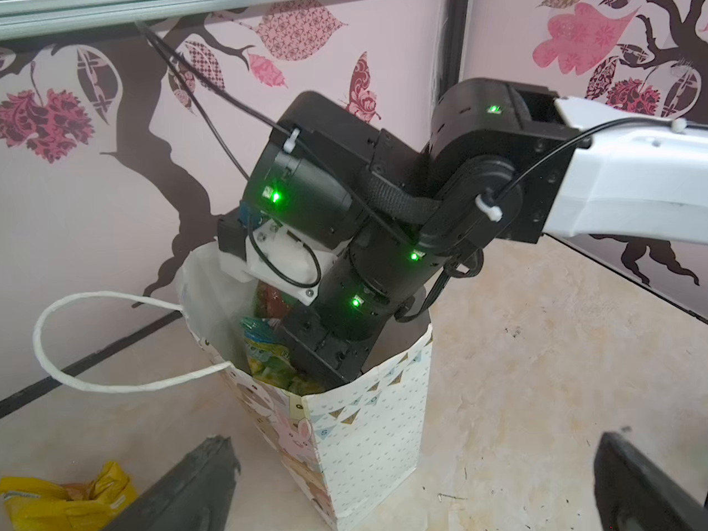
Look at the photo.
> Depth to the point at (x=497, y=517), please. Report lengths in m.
Maybe 0.430 m.
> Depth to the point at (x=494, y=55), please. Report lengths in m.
Maybe 0.748 m.
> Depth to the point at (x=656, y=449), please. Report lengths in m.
Maybe 0.456 m.
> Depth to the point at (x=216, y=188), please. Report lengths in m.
Maybe 0.668 m.
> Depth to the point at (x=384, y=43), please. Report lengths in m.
Maybe 0.729 m.
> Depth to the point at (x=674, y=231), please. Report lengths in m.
Maybe 0.178 m.
